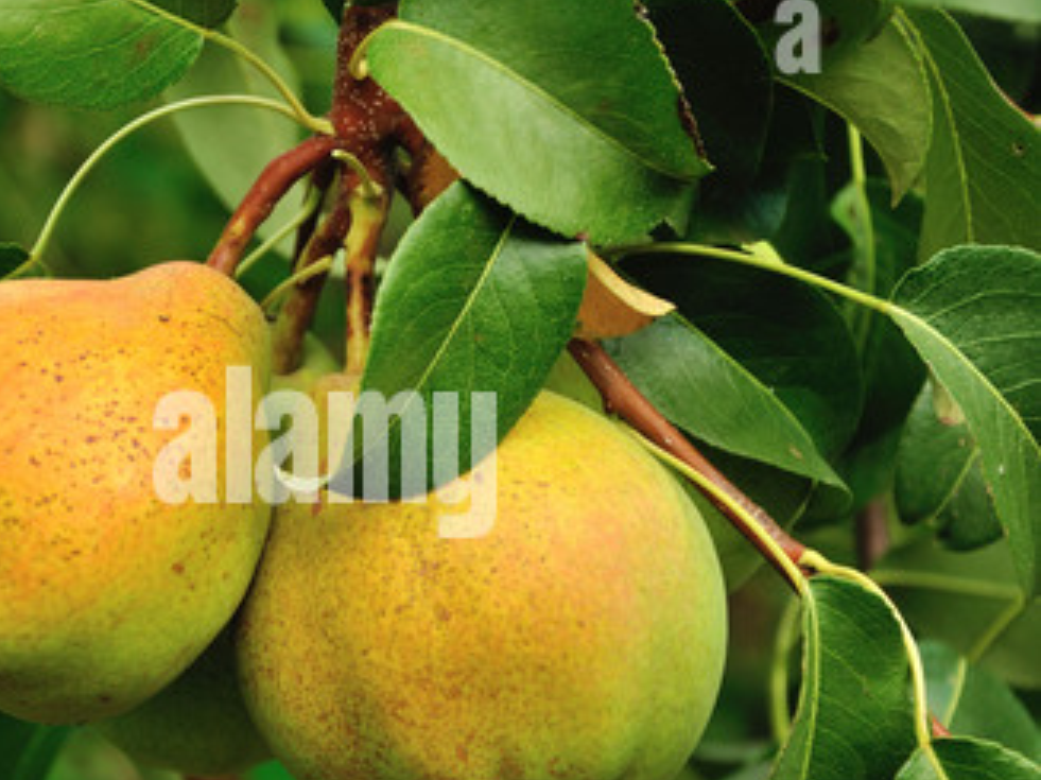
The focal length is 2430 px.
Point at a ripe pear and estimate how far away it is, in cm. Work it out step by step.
Location: (488, 641)
Opposite edges: (259, 724), (717, 565)
Apparent size = √((717 − 259)² + (724 − 565)²) = 485 px
Physical size ≈ 7.4 cm
Distance from the camera = focal length × physical size / apparent size = 2430 × 7.4 / 485 = 37.1 cm
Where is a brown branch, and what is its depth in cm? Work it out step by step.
Location: (679, 447)
Opposite edges: (571, 342), (797, 561)
Apparent size = √((797 − 571)² + (561 − 342)²) = 315 px
Physical size ≈ 5.2 cm
Distance from the camera = focal length × physical size / apparent size = 2430 × 5.2 / 315 = 40.1 cm
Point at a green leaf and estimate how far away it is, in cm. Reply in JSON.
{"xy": [835, 727], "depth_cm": 38.4}
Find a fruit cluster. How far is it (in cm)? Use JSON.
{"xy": [259, 584], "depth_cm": 39.1}
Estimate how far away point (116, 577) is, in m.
0.36
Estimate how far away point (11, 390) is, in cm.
36.8
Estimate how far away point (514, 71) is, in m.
0.38
